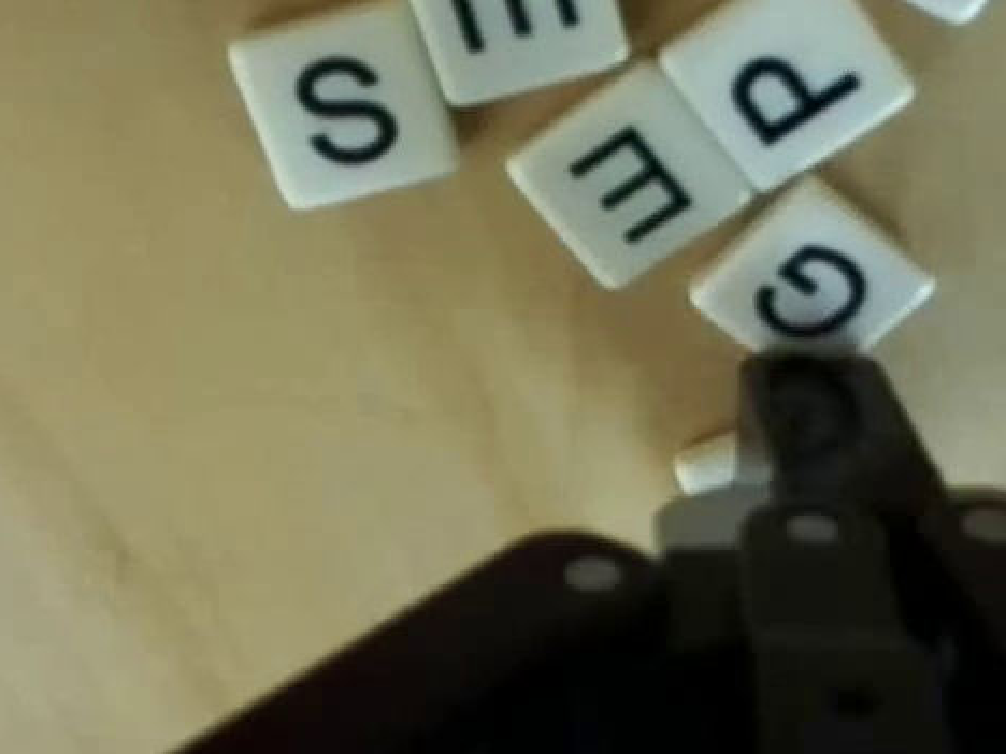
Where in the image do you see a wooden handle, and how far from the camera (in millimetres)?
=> No wooden handle in view.
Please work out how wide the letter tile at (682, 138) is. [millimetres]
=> 18 millimeters.
